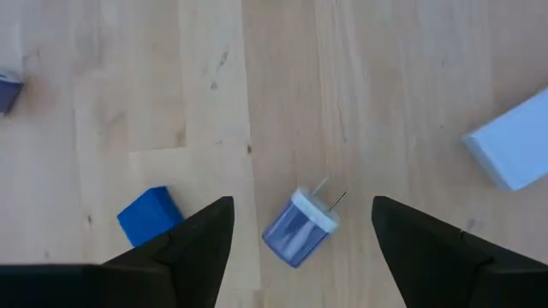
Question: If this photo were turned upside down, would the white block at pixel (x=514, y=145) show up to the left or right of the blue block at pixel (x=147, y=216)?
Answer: left

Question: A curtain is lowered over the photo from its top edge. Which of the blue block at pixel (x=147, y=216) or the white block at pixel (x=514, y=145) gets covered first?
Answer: the white block

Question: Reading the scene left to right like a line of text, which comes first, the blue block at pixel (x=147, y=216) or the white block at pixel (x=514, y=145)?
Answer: the blue block

